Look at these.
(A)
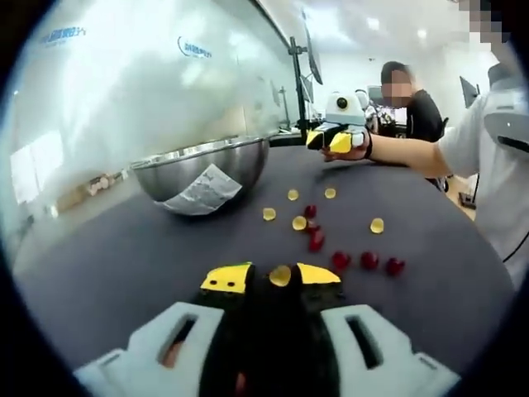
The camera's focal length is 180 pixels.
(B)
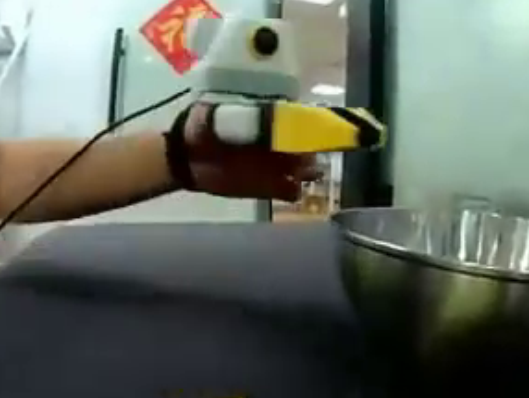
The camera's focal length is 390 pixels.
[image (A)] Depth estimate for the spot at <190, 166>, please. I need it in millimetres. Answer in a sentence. That's 147 millimeters.
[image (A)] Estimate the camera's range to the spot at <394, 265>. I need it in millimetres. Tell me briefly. Around 98 millimeters.
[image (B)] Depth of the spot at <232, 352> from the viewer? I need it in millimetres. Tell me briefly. 236 millimeters, roughly.
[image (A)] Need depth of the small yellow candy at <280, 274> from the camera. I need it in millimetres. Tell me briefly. Roughly 123 millimeters from the viewpoint.
